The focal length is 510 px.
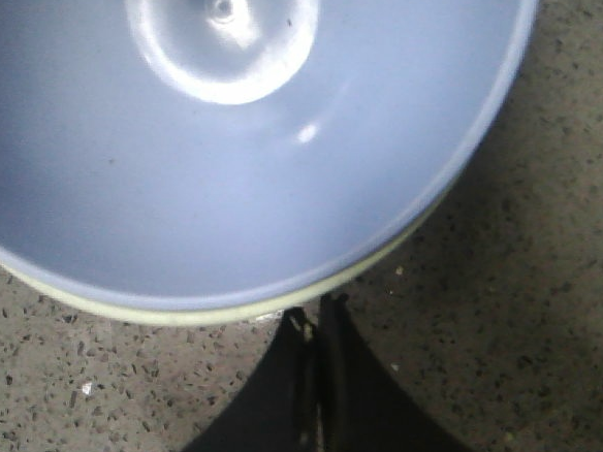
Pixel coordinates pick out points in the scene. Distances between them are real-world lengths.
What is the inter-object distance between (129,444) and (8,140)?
0.319 ft

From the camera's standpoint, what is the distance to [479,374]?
0.153 meters

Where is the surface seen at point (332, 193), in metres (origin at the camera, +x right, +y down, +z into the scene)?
(0.007, -0.007, 0.114)

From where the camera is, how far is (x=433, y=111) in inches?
4.02

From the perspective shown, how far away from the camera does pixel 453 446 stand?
2.56 inches

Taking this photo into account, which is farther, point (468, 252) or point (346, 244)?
point (468, 252)

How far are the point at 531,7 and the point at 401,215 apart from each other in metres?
0.042

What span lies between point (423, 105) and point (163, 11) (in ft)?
0.280

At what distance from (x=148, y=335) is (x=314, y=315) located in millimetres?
74

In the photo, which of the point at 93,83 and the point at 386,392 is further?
the point at 93,83

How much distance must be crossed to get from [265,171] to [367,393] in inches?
2.72

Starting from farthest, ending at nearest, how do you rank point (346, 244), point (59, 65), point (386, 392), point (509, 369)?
point (509, 369), point (59, 65), point (346, 244), point (386, 392)

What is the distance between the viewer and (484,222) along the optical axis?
154mm

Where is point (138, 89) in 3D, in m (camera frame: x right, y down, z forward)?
(-0.046, -0.039, 0.143)

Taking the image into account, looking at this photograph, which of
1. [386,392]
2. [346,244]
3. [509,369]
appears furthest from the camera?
[509,369]

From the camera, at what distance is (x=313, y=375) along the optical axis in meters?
0.092

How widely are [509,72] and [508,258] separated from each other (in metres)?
0.078

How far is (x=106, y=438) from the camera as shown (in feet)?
0.528

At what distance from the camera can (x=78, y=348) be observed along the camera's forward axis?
162mm

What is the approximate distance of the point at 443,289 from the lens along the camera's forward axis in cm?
15.4

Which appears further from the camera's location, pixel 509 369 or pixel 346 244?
pixel 509 369

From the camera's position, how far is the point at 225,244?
0.374 feet

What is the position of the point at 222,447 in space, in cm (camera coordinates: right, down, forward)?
(-1.0, 2.8, 6.6)
